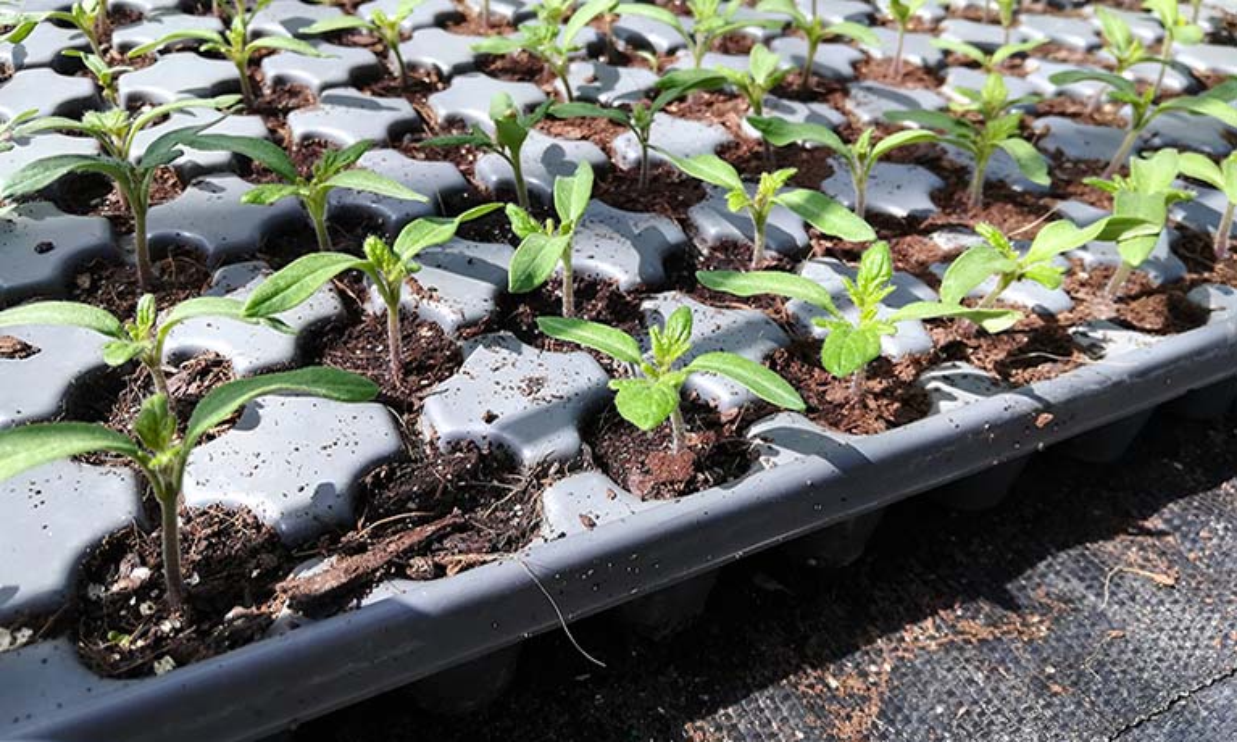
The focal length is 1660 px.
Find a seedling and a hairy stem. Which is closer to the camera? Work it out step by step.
Seedling: pixel (866, 313), depth: about 30.3 cm
Hairy stem: pixel (171, 552), depth: about 25.4 cm
Compare the depths: 25.4 < 30.3
Closer to the camera: hairy stem
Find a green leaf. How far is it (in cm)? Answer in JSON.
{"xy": [274, 384], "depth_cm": 25.0}
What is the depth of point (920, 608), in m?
0.305
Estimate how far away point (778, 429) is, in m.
0.298
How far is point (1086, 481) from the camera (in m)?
0.340
